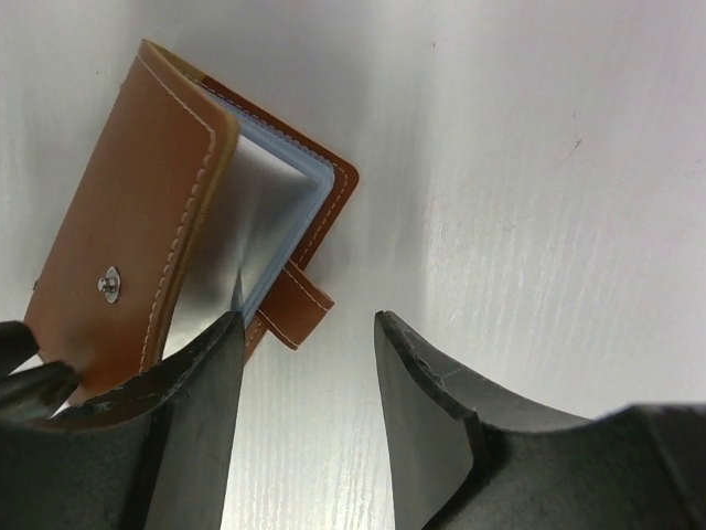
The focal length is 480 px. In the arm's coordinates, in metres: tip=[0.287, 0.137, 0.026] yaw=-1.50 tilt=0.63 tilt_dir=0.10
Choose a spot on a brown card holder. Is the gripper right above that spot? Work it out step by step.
Brown card holder: at (164, 149)
Going straight down, the gripper lands at: (309, 301)
Gap right in the picture ≈ -0.031 m
Gap up in the picture ≈ 0.053 m
Picture right, in the arm's axes = (cos(yaw), sin(yaw)) = (cos(-1.50), sin(-1.50)) = (0.071, -0.997)
Picture up, in the arm's axes = (-sin(yaw), cos(yaw)) = (0.997, 0.071)
Move = gap right * picture right + gap up * picture up = -0.031 * (0.071, -0.997) + 0.053 * (0.997, 0.071) = (0.051, 0.035) m
New position = tip + move = (0.287, 0.137) + (0.051, 0.035) = (0.338, 0.172) m
Distance to move = sqrt(0.051^2 + 0.035^2) = 0.062 m
Lined up (within 0.02 m)? 0.062 >= 0.02, so no
